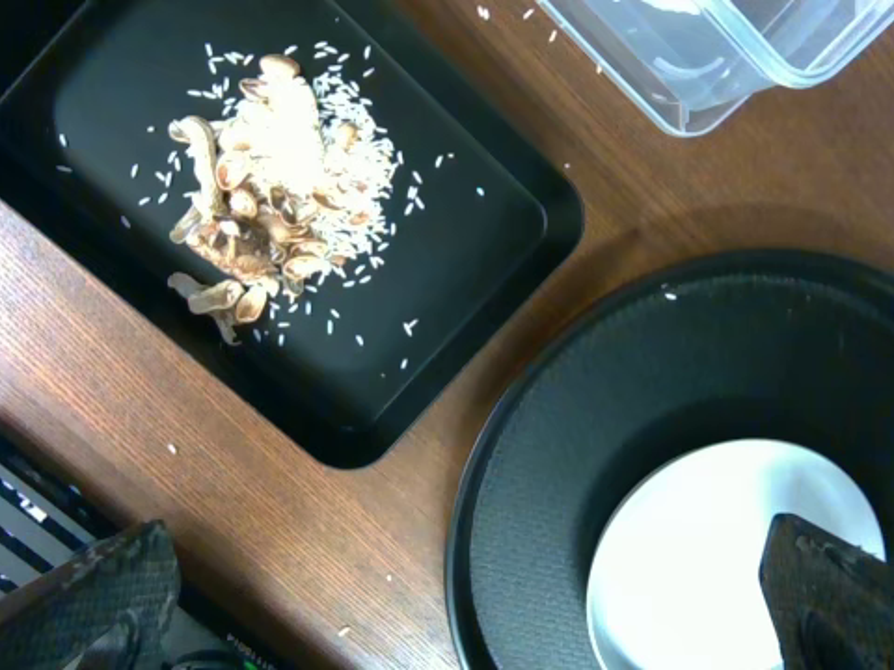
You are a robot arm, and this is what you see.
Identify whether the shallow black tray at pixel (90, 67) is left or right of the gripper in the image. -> left
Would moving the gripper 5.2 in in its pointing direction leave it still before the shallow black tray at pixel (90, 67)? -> yes
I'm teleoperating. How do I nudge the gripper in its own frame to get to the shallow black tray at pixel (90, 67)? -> left 7.7 in, up 2.4 in, forward 10.3 in
